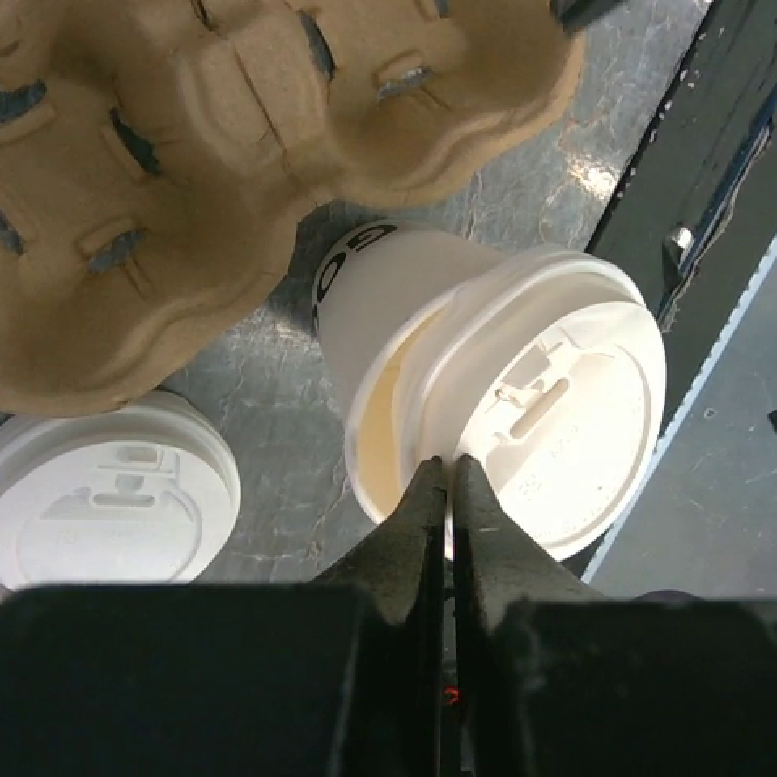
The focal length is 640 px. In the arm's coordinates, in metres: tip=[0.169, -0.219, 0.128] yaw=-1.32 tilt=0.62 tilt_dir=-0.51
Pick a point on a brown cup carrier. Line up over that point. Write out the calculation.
Brown cup carrier: pixel (133, 152)
Going straight down, the gripper lands at: (319, 321)
Offset right in the picture: about -0.053 m
Offset up in the picture: about 0.064 m
Picture right, in the arm's axes = (cos(yaw), sin(yaw)) = (cos(-1.32), sin(-1.32)) = (0.248, -0.969)
Picture up, in the arm's axes = (-sin(yaw), cos(yaw)) = (0.969, 0.248)
Move = offset right * picture right + offset up * picture up = -0.053 * (0.248, -0.969) + 0.064 * (0.969, 0.248) = (0.049, 0.067) m
New position = tip + move = (0.169, -0.219) + (0.049, 0.067) = (0.218, -0.152) m
Length of the move = sqrt(0.049^2 + 0.067^2) = 0.083 m
Lined up before moving (within 0.02 m)? 0.083 >= 0.02, so no
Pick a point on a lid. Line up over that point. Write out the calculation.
Lid: pixel (122, 494)
Going straight down, the gripper lands at: (319, 321)
Offset right in the picture: about -0.079 m
Offset up in the picture: about -0.047 m
Picture right, in the arm's axes = (cos(yaw), sin(yaw)) = (cos(-1.32), sin(-1.32)) = (0.248, -0.969)
Picture up, in the arm's axes = (-sin(yaw), cos(yaw)) = (0.969, 0.248)
Move = offset right * picture right + offset up * picture up = -0.079 * (0.248, -0.969) + (-0.047) * (0.969, 0.248) = (-0.065, 0.065) m
New position = tip + move = (0.169, -0.219) + (-0.065, 0.065) = (0.104, -0.154) m
Length of the move = sqrt((-0.065)^2 + 0.065^2) = 0.092 m
Lined up before moving (within 0.02 m)? 0.092 >= 0.02, so no
